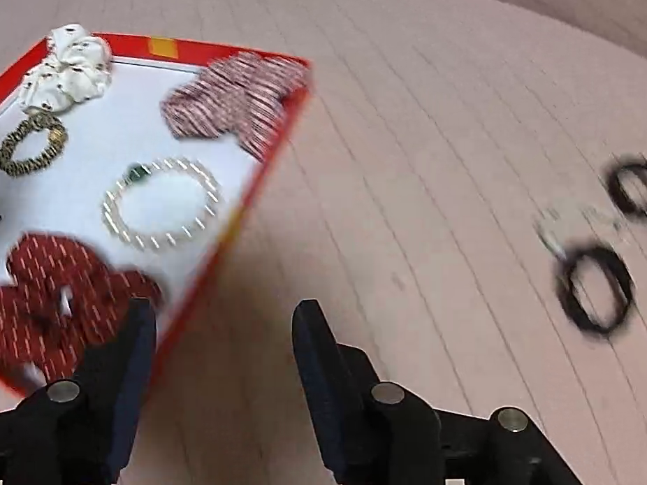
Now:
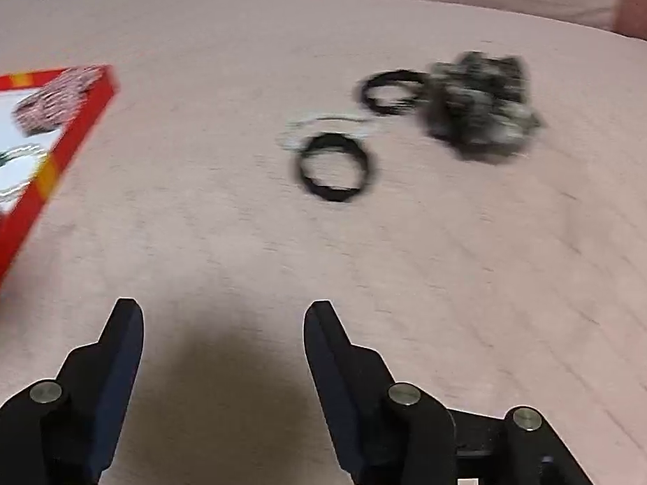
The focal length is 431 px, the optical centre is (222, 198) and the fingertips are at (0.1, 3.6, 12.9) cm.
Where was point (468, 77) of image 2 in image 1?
out of view
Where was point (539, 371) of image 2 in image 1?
out of view
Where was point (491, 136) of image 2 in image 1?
out of view
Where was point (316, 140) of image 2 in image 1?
[583, 249]
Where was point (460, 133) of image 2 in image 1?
out of view
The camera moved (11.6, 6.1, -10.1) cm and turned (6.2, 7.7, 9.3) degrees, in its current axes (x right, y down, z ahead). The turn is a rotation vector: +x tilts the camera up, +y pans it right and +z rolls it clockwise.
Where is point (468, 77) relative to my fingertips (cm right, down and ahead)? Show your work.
Match in image 1: out of view, so can't triangulate
Estimated depth ≈ 27.4 cm
Right of the camera ≈ 18.3 cm
Down from the camera ≈ -9.1 cm
Offset = (right, down, depth) − fingertips = (18.3, -9.1, 27.4) − (0.1, 3.6, 12.9) = (18.2, -12.7, 14.5) cm
Between the fingers? no
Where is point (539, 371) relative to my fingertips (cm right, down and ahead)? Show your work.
Match in image 1: out of view, so can't triangulate
Estimated depth ≈ 17.1 cm
Right of the camera ≈ 17.0 cm
Down from the camera ≈ 9.3 cm
Offset = (right, down, depth) − fingertips = (17.0, 9.3, 17.1) − (0.1, 3.6, 12.9) = (16.9, 5.7, 4.2) cm
Between the fingers? no
